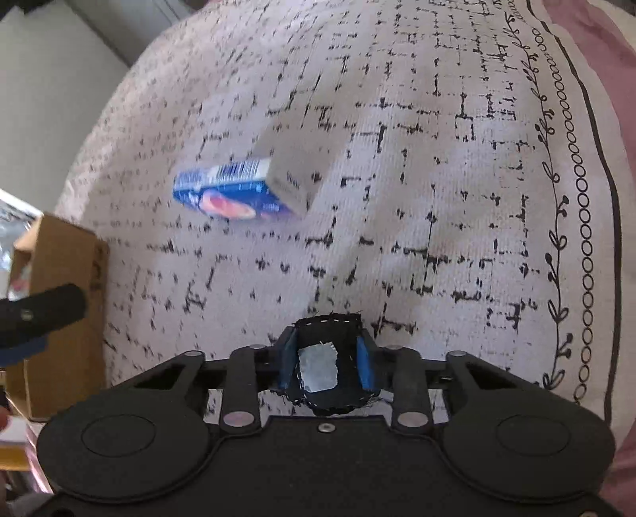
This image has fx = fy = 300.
> From the camera, how far is the grey square @ (324, 360)? No need to be exact. Write numbers in words.
Twelve centimetres
> Relative to the camera, is the blue carton @ (234, 195) nearer than the spot at pixel (297, 39)?
Yes
> What's the camera's distance to the speckled pale bedspread @ (437, 159)? No need to be exact. Write numbers in words.
Seventeen centimetres
> the camera and the spot at pixel (93, 117) more than 47 centimetres apart?
Yes
> Depth check: which is nearer the camera, the spot at pixel (278, 301) or the spot at pixel (290, 72)?
The spot at pixel (278, 301)
